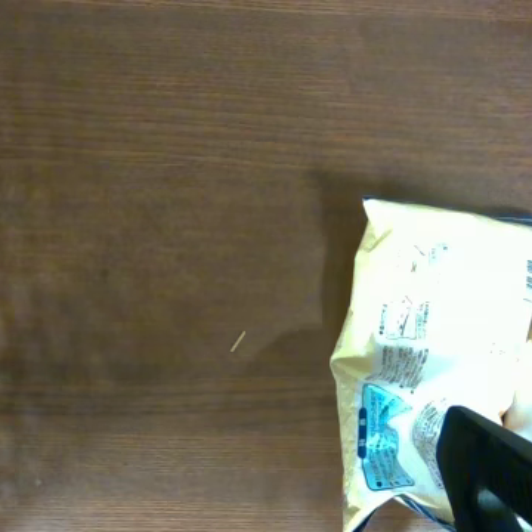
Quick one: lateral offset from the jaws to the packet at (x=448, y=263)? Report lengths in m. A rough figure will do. 0.15 meters to the right, approximately.
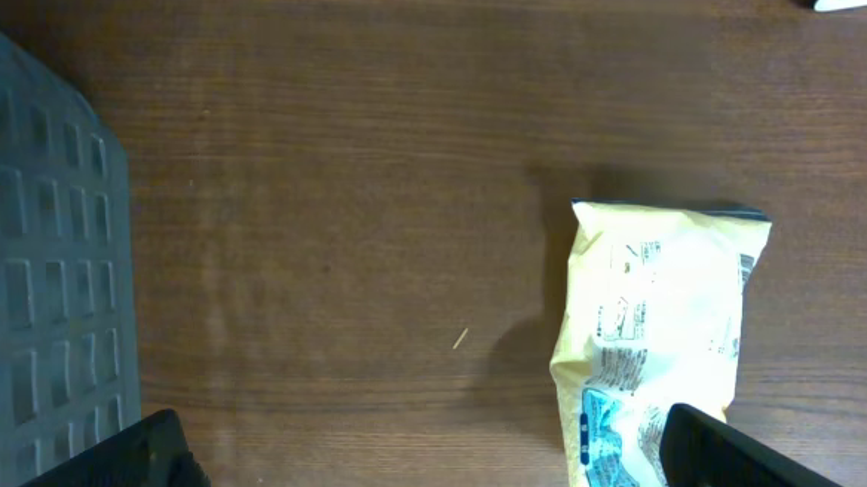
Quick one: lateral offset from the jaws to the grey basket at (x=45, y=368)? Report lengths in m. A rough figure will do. 0.17 meters to the left, approximately.
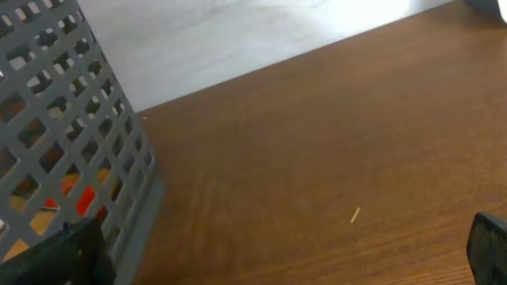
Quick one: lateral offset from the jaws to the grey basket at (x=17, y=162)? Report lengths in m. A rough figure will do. 0.18 meters to the left, approximately.
